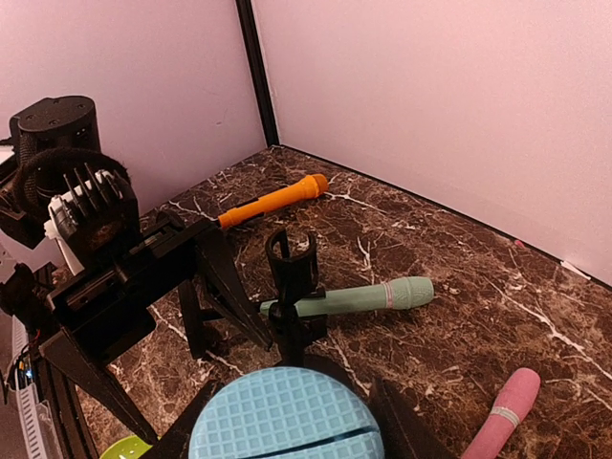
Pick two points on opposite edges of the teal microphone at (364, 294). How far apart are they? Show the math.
Real size ≈ 3.3 cm
Edge pixels: (363, 286), (366, 311)
Size in pixels = √((366 - 363)² + (311 - 286)²) = 25 px
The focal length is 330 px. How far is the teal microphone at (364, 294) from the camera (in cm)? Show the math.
Depth = focal length × real size / size in pixels = 330 × 3.3 / 25 = 43.6 cm
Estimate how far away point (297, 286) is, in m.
0.24
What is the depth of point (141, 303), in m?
0.20
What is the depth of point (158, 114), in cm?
72.5
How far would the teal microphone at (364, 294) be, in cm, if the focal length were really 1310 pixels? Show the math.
Depth = focal length × real size / size in pixels = 1310 × 3.3 / 25 = 172.9 cm
